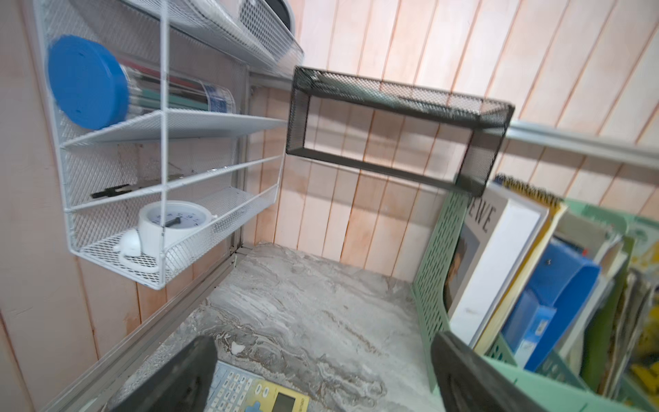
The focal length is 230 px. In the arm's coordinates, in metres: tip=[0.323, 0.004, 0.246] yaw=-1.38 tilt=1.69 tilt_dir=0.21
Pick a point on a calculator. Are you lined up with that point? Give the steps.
Calculator: pixel (241, 392)
Going straight down, the gripper lands: below the image
Offset right in the image ≈ -0.062 m
Offset up in the image ≈ 0.118 m
Image right, in the arm's axes = (cos(yaw), sin(yaw)) = (cos(-1.38), sin(-1.38)) = (0.190, -0.982)
Image up, in the arm's axes = (-sin(yaw), cos(yaw)) = (0.982, 0.190)
Move = offset right × image right + offset up × image up = -0.062 × (0.190, -0.982) + 0.118 × (0.982, 0.190) = (0.104, 0.083) m
Goal = tip + move = (0.323, 0.004) + (0.104, 0.083) = (0.427, 0.087) m
Length of the move = √(0.104² + 0.083²) = 0.133 m
Lined up (within 0.02 m)? 0.133 ≥ 0.02, so no
